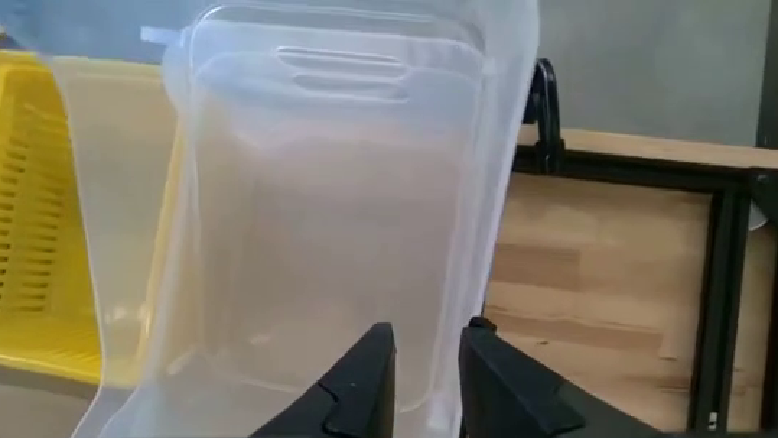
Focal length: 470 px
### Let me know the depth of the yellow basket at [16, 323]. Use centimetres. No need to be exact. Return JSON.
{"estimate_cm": 27}

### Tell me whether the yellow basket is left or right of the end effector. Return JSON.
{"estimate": "left"}

